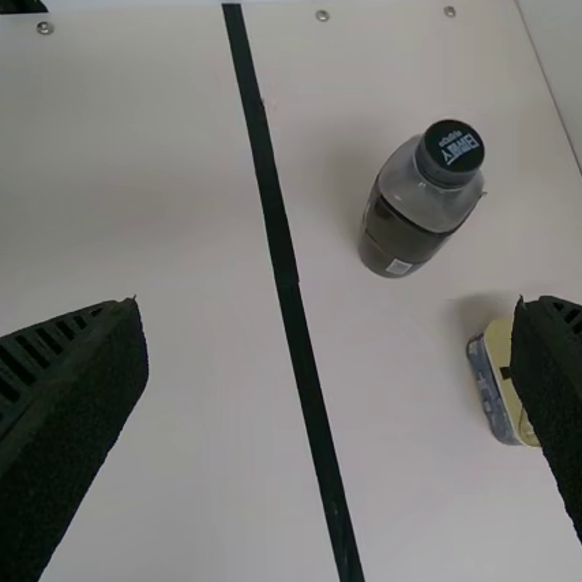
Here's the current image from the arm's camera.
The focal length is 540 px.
Q1. Looking at the black-capped bottle, how wide is it? Answer in a sentence.
A1. It's about 6.4 centimetres across.

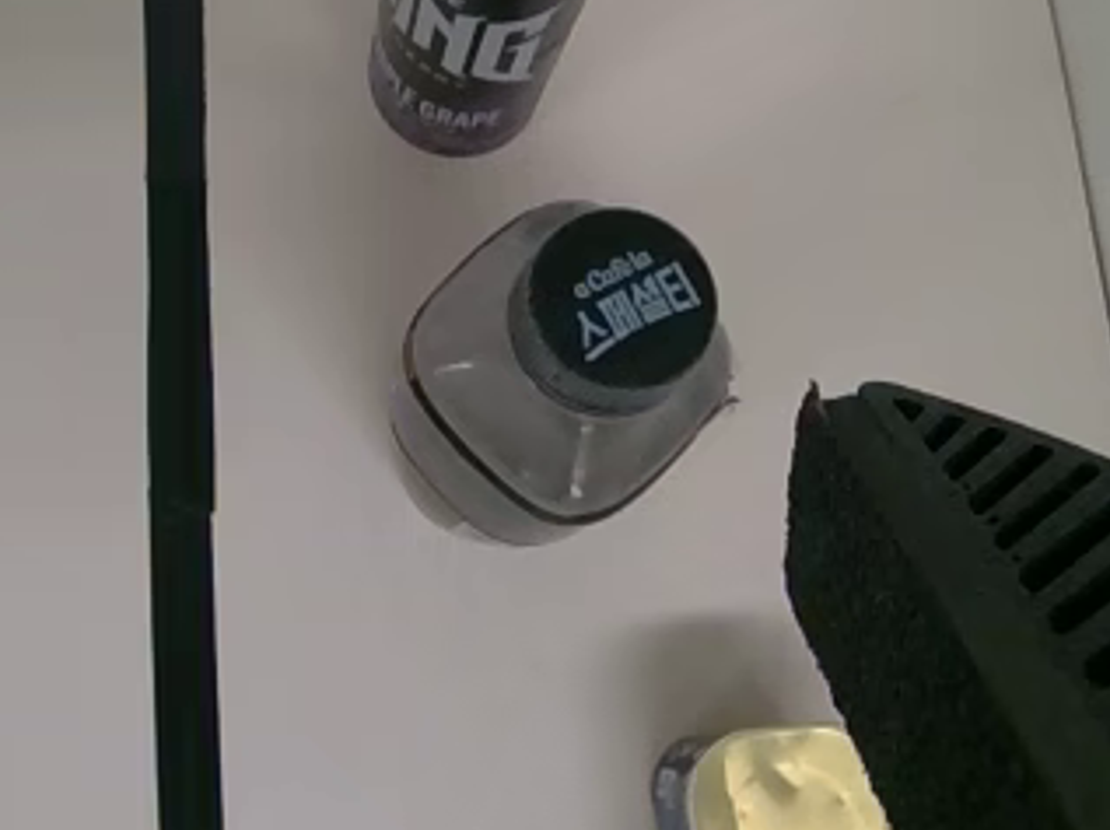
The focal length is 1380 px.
Q2. Looking at the bottle, how wide is it? Answer in a sentence.
A2. It's about 6.3 centimetres across.

